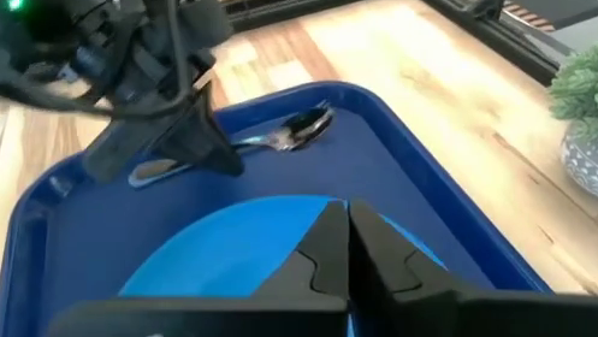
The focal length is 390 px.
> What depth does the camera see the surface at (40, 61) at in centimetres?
approximately 23.3 centimetres
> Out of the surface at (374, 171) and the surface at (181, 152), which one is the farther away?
the surface at (374, 171)
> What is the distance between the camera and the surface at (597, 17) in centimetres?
approximately 221.9 centimetres
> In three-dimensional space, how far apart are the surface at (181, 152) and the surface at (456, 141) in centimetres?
approximately 26.1 centimetres
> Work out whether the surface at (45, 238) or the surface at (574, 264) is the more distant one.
the surface at (45, 238)
